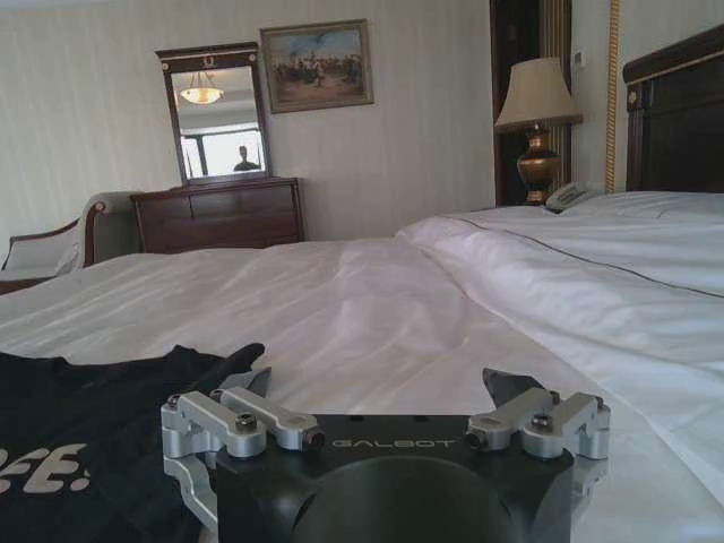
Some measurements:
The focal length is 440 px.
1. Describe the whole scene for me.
A gripper marked GALBOT is over a bed with white bedding, with a black garment with pale lettering lying to its left. Behind the bed are a dark wooden dresser with a mirror, a framed painting, and part of a chair. A gold-based lamp and a telephone are near the headboard on the right.
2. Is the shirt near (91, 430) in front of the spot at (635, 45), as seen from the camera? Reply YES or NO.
YES
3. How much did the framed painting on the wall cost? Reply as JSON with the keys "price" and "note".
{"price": null, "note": "The photo can't show what the painting cost."}
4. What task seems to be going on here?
Handling a black shirt, perhaps to fold it
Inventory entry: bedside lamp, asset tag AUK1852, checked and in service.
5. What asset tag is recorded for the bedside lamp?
AUK1852
